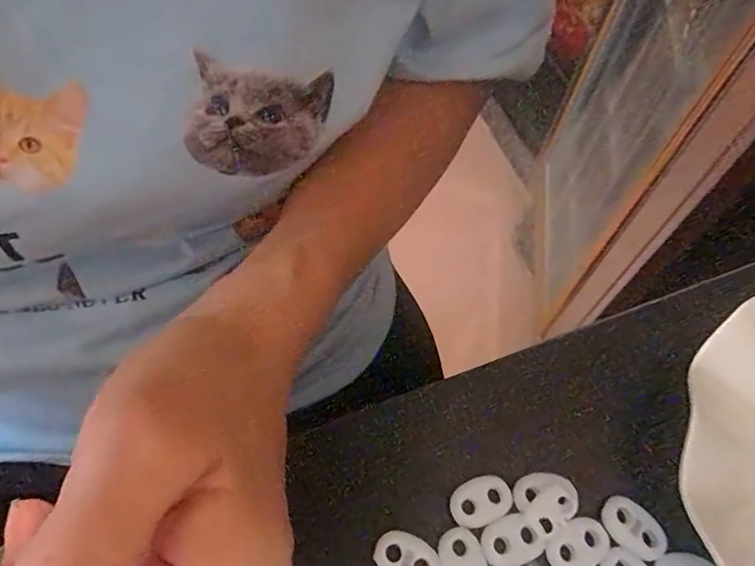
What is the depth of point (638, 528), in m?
0.179
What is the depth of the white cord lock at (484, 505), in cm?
18.6
